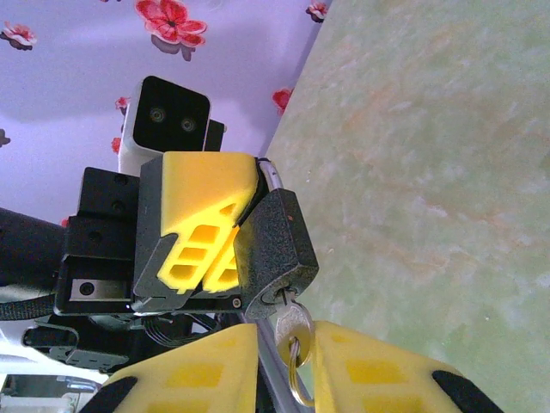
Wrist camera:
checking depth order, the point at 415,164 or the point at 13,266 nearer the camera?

The point at 13,266

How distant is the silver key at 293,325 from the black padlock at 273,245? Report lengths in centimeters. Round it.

2 cm

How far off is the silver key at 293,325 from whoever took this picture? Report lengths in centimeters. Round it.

9 cm

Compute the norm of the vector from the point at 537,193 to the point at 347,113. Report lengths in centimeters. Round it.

24 cm

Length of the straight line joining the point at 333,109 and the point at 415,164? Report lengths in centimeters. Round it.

18 cm

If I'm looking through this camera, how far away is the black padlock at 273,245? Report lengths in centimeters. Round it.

10 cm

